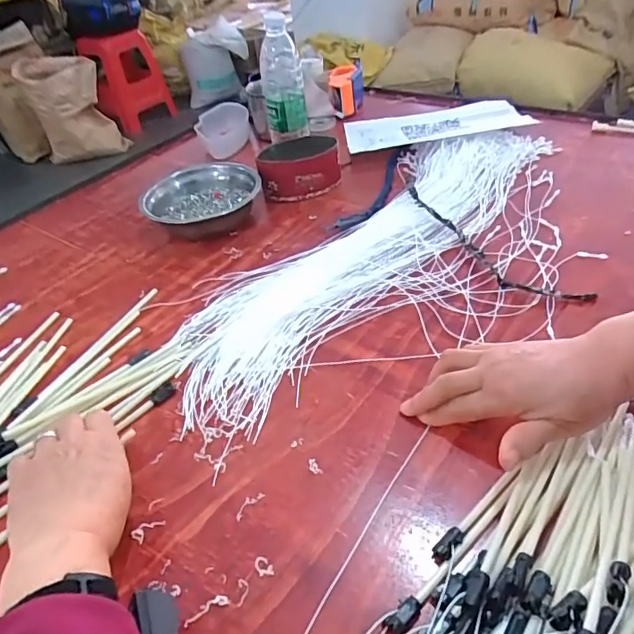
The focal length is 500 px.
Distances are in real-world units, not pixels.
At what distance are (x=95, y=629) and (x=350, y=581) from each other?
16.4cm

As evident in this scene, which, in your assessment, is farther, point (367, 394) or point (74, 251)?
point (74, 251)

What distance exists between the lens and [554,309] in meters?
0.504

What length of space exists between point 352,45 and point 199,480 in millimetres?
2637

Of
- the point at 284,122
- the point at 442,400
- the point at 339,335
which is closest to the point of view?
the point at 442,400

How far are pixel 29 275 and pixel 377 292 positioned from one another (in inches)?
17.87

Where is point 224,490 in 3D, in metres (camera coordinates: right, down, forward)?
(-0.073, 0.137, 0.396)

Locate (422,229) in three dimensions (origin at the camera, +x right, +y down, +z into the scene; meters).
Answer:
(0.131, -0.109, 0.619)

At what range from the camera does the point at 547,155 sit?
29.49 inches

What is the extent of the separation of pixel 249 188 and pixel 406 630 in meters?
0.585

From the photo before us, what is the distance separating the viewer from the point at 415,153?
2.558 feet

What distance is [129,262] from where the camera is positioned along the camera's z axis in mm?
655

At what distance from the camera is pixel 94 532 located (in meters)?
0.312

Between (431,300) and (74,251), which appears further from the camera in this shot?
(74,251)

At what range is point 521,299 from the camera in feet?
1.699

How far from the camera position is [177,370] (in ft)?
1.615

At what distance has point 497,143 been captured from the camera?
0.747 metres

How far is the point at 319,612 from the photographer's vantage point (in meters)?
0.323

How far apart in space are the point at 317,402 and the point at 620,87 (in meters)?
2.504

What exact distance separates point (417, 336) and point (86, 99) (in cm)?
264.9

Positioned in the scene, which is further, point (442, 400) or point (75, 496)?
point (442, 400)

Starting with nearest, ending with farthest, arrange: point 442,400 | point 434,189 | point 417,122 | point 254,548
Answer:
point 254,548 → point 442,400 → point 434,189 → point 417,122

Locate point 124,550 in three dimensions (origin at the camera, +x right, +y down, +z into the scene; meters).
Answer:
(-0.141, 0.171, 0.369)
